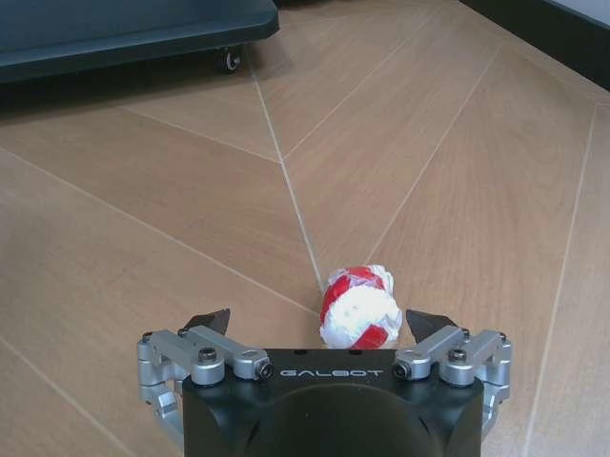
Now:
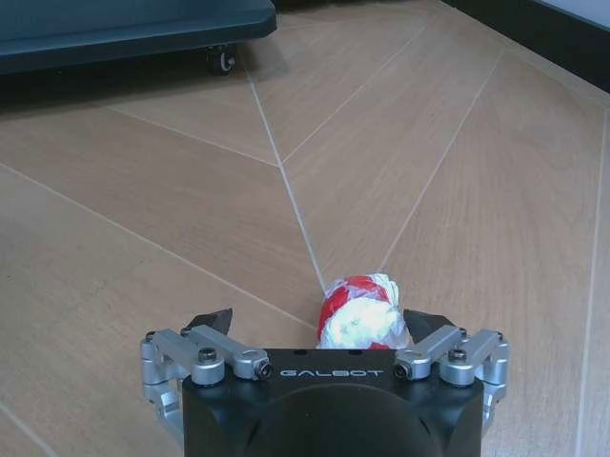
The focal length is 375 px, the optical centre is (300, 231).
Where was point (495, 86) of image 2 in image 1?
[489, 81]
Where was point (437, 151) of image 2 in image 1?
[429, 147]
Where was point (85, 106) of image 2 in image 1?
[100, 106]
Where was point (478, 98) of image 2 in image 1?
[473, 93]
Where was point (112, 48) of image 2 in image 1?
[125, 52]
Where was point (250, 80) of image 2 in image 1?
[254, 78]
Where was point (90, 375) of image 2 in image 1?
[113, 350]
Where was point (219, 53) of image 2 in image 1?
[225, 53]
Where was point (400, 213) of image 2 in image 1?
[391, 206]
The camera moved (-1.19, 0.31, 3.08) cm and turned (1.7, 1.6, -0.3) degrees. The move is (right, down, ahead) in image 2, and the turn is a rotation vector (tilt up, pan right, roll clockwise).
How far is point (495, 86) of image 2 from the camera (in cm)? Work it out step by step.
In image 1: (489, 81)
Lens distortion: small
Corrected for the turn = (489, 81) rotated by (-1.7, -1.6, 0.3) degrees = (475, 97)
Disparity in x = 475 - 495 = -20 px
Pixels from centre = 475 - 300 = 175 px
Depth = (focal length * move right - pixels from centre * move ahead) / disparity = (375 * (-1.19) - 175 * 3.08) / (-20) = (-446.25 - 539) / (-20) = -985.25 / (-20) = 49.3 cm
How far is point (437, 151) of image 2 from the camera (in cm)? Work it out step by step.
In image 1: (429, 147)
Lens distortion: small
Corrected for the turn = (429, 147) rotated by (-1.7, -1.6, 0.3) degrees = (417, 160)
Disparity in x = 417 - 437 = -20 px
Pixels from centre = 417 - 300 = 117 px
Depth = (focal length * move right - pixels from centre * move ahead) / disparity = (375 * (-1.19) - 117 * 3.08) / (-20) = (-446.25 - 360.36) / (-20) = -806.61 / (-20) = 40.3 cm
